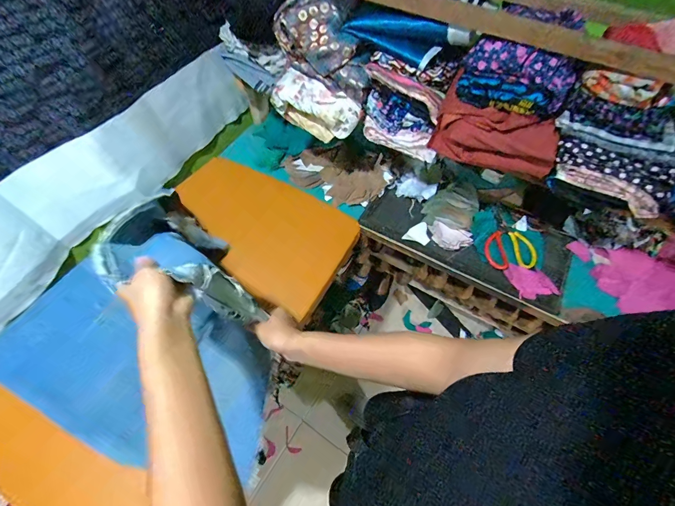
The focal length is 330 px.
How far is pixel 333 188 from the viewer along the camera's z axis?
990 millimetres

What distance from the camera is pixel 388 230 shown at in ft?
2.932

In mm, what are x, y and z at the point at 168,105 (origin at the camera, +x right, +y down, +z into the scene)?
(-464, -406, 899)

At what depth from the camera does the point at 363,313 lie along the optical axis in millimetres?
1435

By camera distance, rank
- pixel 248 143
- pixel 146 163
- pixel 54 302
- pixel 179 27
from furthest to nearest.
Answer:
pixel 248 143 → pixel 146 163 → pixel 179 27 → pixel 54 302

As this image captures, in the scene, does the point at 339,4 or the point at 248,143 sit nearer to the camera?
the point at 339,4

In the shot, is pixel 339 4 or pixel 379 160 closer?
pixel 339 4

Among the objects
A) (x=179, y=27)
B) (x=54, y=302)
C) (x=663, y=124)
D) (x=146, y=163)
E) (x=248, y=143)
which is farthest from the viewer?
(x=248, y=143)

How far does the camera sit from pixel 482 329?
1376 mm

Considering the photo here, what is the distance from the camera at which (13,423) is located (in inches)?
20.89

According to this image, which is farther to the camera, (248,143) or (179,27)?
(248,143)

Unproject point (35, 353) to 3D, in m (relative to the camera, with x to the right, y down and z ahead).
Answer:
(-0.567, 0.188, 0.617)

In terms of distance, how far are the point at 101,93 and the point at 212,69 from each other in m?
0.346

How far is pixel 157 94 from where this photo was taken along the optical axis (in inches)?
34.01

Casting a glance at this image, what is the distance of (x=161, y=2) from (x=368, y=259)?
101.1 centimetres

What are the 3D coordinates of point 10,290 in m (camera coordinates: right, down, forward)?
(-0.741, 0.085, 0.744)

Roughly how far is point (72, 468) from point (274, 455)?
745mm

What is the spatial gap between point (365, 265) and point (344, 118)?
2.558 ft

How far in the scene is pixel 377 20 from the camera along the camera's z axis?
629 mm

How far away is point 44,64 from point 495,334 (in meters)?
1.600

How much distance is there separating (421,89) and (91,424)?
0.831 metres

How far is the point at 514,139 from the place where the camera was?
58.9 centimetres

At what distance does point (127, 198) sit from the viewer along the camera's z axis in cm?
93.3
